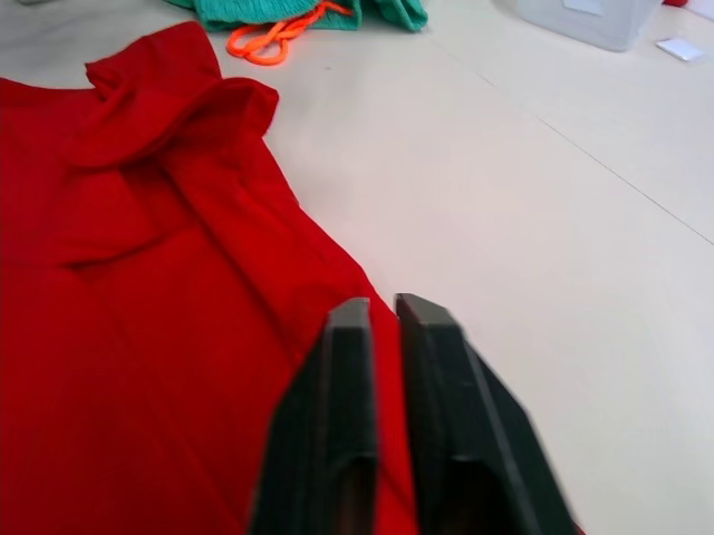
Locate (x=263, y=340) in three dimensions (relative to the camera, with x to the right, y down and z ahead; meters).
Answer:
(-0.038, 0.031, 0.180)

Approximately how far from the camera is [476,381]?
6.8 centimetres

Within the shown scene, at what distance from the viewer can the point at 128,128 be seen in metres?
0.22

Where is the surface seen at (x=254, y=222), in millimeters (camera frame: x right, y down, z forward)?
(-47, -20, 202)

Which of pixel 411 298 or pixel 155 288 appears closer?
pixel 411 298

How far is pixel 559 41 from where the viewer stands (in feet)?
1.42

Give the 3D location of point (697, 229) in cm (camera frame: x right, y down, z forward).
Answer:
(21.3, -2.3, 27.0)

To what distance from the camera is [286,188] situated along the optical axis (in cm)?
22.7

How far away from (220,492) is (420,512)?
0.333 ft

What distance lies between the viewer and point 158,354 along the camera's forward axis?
0.17 metres

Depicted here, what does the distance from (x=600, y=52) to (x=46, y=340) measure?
50.2 cm

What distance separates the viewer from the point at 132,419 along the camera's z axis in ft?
0.50

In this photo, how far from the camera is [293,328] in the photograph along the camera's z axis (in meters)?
0.18

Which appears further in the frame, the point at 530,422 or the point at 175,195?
the point at 175,195

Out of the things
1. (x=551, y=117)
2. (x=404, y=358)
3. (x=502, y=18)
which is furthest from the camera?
(x=502, y=18)

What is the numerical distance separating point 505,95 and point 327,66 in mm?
144

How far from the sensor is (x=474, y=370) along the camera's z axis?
0.230 ft

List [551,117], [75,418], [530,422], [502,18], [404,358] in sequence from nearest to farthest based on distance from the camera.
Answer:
[530,422], [404,358], [75,418], [551,117], [502,18]

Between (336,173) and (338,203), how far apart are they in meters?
0.03

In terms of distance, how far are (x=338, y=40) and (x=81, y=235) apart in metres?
0.27

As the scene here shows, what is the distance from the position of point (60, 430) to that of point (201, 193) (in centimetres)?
11.2

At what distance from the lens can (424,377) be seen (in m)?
0.07

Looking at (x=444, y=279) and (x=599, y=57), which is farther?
(x=599, y=57)
